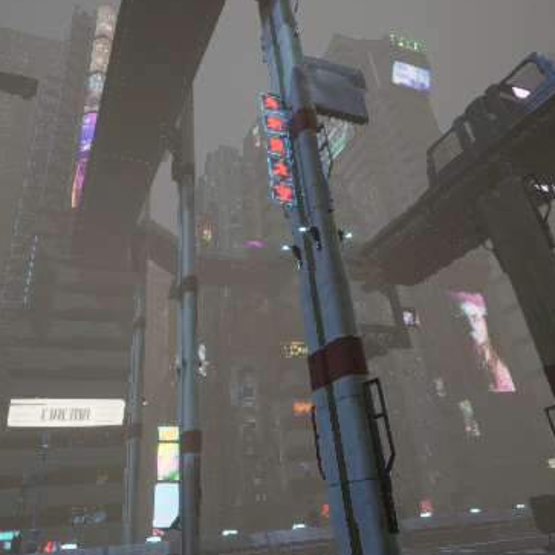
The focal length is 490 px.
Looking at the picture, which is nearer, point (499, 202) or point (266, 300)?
point (499, 202)

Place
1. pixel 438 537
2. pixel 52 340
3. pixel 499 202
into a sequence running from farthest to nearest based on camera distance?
pixel 52 340
pixel 438 537
pixel 499 202

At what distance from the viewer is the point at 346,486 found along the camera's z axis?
14.2 m

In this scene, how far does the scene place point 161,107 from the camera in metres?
34.3

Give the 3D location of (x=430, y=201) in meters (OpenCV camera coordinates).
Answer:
(8.86, -4.65, 28.99)

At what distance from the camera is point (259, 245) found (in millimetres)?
66042

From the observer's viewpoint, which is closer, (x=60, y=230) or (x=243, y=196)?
(x=60, y=230)

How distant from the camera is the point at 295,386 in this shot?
56750 mm

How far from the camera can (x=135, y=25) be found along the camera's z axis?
27.8 m

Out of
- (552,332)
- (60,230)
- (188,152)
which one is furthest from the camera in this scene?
(60,230)

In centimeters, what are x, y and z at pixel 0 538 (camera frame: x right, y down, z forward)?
(-2251, 2077, 4130)

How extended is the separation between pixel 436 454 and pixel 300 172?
184ft

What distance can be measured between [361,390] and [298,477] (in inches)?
1656

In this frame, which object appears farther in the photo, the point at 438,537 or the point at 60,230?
the point at 60,230

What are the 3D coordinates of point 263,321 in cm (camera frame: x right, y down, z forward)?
(-190, 504, 6153)

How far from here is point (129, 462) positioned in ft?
132

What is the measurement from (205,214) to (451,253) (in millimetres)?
42441

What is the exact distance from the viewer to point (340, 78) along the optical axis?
22501 millimetres

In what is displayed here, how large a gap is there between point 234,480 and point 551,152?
4207 centimetres

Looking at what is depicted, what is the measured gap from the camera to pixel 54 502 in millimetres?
43969

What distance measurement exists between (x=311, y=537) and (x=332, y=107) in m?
34.1

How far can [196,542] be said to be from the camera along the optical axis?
2524cm

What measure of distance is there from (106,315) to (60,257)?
8.13 meters
